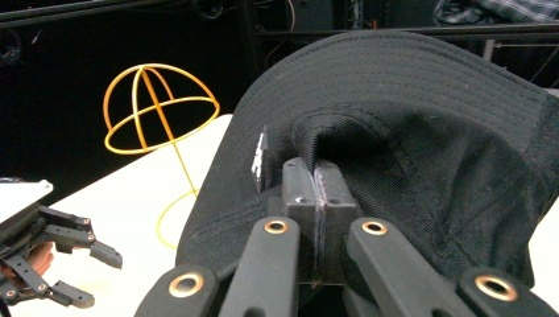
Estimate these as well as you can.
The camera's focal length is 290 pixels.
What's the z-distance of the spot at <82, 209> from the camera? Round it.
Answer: 0.56 m.
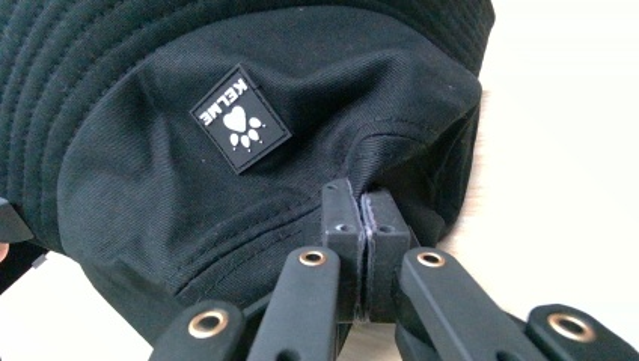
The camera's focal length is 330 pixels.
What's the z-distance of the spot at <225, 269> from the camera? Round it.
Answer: 0.09 m.
